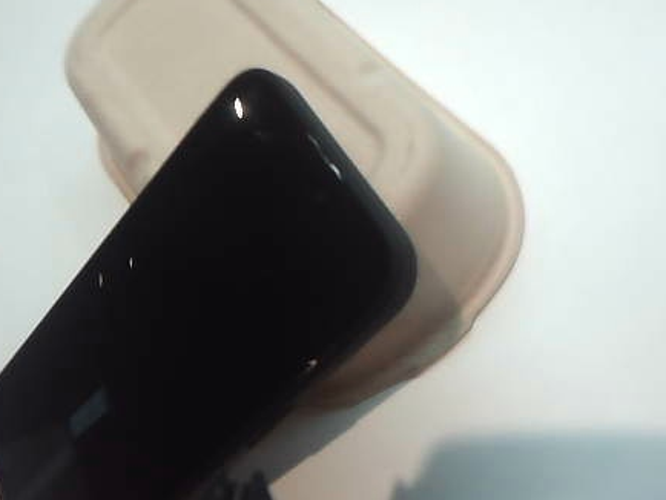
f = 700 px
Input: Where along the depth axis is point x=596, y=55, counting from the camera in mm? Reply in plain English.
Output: Maybe 243 millimetres.
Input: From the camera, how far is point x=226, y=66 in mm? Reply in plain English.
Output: Close to 228 millimetres.
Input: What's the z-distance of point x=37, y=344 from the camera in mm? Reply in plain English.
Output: Its depth is about 225 millimetres.
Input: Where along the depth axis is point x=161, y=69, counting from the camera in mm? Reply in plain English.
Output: Approximately 237 millimetres.
